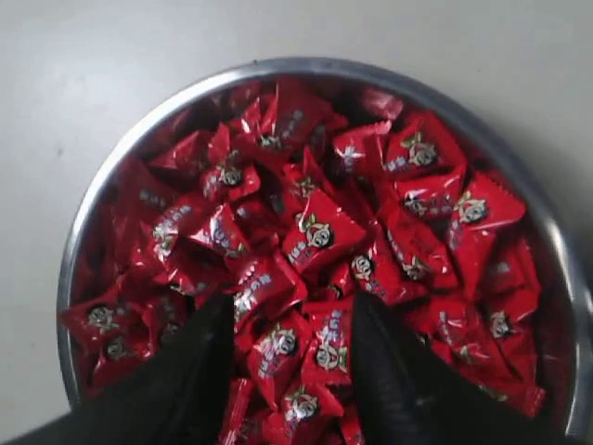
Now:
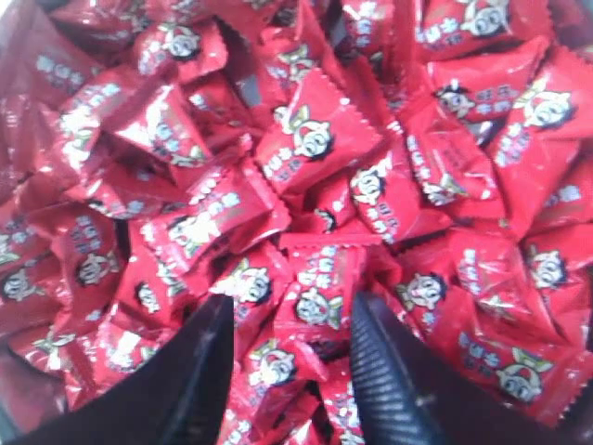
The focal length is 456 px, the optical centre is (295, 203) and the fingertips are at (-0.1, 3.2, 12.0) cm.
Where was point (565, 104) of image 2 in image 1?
[482, 207]
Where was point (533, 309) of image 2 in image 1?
[491, 355]
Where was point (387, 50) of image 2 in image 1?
[367, 175]
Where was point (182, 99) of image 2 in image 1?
[232, 212]
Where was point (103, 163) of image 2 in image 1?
[180, 257]
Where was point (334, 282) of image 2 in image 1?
[340, 336]
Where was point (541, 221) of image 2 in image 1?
[489, 288]
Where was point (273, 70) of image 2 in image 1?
[291, 190]
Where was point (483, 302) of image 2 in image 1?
[457, 351]
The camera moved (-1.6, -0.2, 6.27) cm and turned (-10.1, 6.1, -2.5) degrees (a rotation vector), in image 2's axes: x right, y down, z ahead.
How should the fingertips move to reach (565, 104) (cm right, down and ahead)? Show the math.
In image 1: (482, 207)
Lens distortion: small
With the camera's turn undone = (482, 207) rotated by (10.1, -6.1, 2.5) degrees = (431, 134)
Parallax in x = 431 - 565 = -134 px
Pixels from centre = 431 - 295 = 136 px
Depth = (focal length * move right - pixels from centre * move ahead) / parallax = (456 * (-1.6) - 136 * 6.27) / (-134) = (-729.6 - 852.72) / (-134) = -1582.32 / (-134) = 11.8 cm
Right of the camera = (x - centre x) * depth / focal length = (565 - 295) * 11.8 / 456 = 7.0 cm
Down from the camera = (y - centre y) * depth / focal length = (104 - 203) * 11.8 / 456 = -2.6 cm
Offset = (right, down, depth) - fingertips = (7.0, -2.6, 11.8) - (-0.1, 3.2, 12.0) = (7.1, -5.8, -0.2) cm
Between the fingers? no
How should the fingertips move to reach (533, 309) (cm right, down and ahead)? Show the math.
In image 1: (491, 355)
Lens distortion: small
With the camera's turn undone = (491, 355) rotated by (10.1, -6.1, 2.5) degrees = (424, 273)
Parallax in x = 424 - 533 = -109 px
Pixels from centre = 424 - 295 = 129 px
Depth = (focal length * move right - pixels from centre * move ahead) / parallax = (456 * (-1.6) - 129 * 6.27) / (-109) = (-729.6 - 808.83) / (-109) = -1538.43 / (-109) = 14.1 cm
Right of the camera = (x - centre x) * depth / focal length = (533 - 295) * 14.1 / 456 = 7.4 cm
Down from the camera = (y - centre y) * depth / focal length = (309 - 203) * 14.1 / 456 = 3.3 cm
Offset = (right, down, depth) - fingertips = (7.4, 3.3, 14.1) - (-0.1, 3.2, 12.0) = (7.5, 0.1, 2.1) cm
Between the fingers? no
